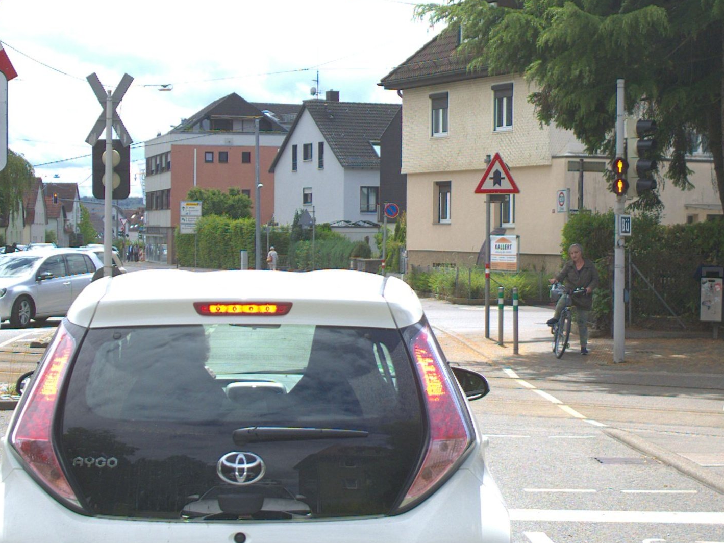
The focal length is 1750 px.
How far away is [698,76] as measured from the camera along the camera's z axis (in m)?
28.7

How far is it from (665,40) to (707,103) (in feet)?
6.40

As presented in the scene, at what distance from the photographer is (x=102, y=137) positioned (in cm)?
2958

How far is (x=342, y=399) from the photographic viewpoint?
5176 millimetres

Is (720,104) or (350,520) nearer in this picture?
(350,520)

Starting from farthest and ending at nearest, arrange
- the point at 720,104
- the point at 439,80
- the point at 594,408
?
the point at 439,80 > the point at 720,104 > the point at 594,408

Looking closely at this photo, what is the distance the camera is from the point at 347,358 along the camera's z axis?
5.20 m

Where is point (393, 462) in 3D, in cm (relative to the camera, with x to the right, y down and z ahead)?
(9, 54, 499)

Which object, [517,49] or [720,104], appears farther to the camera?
[720,104]

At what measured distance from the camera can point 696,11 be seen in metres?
26.2

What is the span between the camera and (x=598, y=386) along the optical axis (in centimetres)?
2263

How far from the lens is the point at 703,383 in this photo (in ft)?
75.5

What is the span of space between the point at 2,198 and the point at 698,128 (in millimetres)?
46478

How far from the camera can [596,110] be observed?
26.1 metres

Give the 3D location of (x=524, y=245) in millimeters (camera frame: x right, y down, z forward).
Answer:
(4648, -749, 50303)

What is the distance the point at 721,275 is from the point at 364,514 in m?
23.6

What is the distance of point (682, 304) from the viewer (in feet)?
93.3

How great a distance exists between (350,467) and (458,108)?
51561 mm

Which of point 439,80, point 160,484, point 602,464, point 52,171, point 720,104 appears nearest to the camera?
point 160,484

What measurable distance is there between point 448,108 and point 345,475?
5230 cm

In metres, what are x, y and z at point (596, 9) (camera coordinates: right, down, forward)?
(3.68, -4.10, 27.63)

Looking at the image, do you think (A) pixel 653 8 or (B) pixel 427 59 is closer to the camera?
(A) pixel 653 8

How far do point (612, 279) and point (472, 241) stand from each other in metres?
29.3
